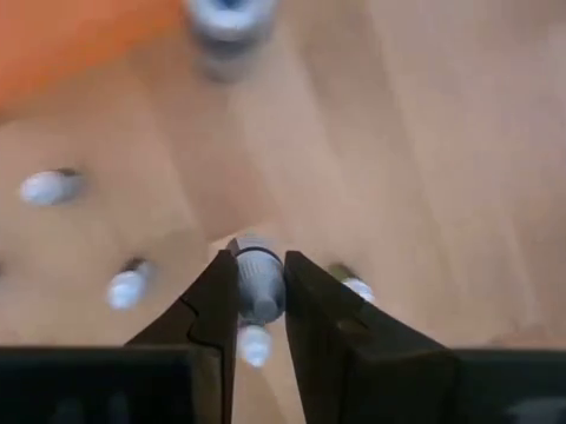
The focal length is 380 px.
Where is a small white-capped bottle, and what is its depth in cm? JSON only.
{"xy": [51, 187], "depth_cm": 19.4}
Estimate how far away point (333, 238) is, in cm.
24.4
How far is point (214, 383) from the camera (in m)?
0.06
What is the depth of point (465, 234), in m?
0.25
